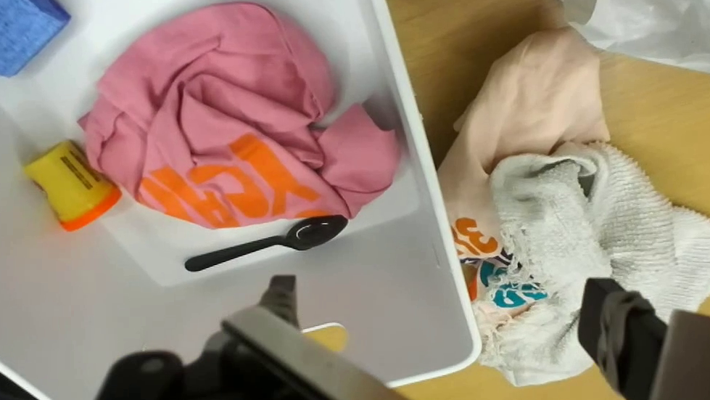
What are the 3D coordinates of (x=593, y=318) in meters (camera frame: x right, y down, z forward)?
(0.069, 0.035, 0.156)

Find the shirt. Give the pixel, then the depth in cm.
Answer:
(537, 94), 36.5 cm

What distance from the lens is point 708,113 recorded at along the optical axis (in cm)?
43.5

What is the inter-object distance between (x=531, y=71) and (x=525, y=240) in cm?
11.9

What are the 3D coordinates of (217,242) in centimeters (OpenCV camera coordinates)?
(-12.4, 3.9, 47.7)

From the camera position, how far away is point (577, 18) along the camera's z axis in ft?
0.873

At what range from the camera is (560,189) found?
0.385 metres

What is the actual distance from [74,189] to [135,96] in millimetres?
88

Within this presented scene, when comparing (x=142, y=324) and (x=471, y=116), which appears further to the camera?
(x=142, y=324)

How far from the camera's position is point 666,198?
1.597 feet

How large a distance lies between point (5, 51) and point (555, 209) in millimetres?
388

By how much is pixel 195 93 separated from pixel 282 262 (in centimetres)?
18.7

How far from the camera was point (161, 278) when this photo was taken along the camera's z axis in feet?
1.642

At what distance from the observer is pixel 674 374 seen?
0.099 metres

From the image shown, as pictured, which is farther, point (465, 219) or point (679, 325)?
point (465, 219)

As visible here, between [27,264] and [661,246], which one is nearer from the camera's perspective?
[27,264]

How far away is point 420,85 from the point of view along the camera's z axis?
0.400 m

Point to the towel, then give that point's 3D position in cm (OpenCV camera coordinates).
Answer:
[642,239], at (23.4, 3.3, 44.0)

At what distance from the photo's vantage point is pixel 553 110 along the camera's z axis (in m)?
0.368
